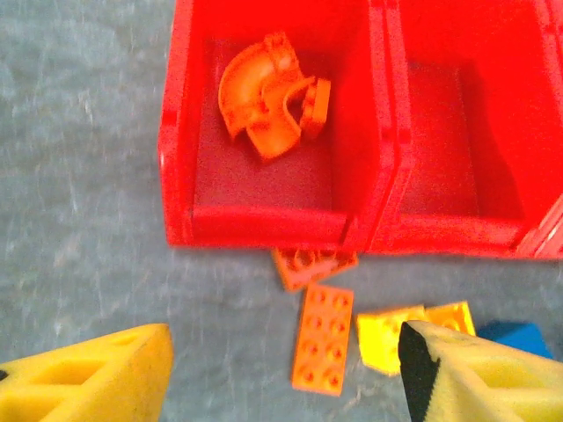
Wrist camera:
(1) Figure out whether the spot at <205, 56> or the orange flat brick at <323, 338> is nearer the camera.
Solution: The orange flat brick at <323, 338> sits closer.
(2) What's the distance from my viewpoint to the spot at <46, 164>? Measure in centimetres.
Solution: Approximately 22.8 centimetres.
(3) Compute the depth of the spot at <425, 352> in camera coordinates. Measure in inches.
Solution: I'd say 3.0 inches.
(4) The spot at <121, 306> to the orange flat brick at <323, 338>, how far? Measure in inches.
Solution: roughly 5.0 inches
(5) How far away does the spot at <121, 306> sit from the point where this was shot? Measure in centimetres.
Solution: The camera is 21.5 centimetres from the spot at <121, 306>.
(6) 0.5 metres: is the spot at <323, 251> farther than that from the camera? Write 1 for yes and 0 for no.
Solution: 0
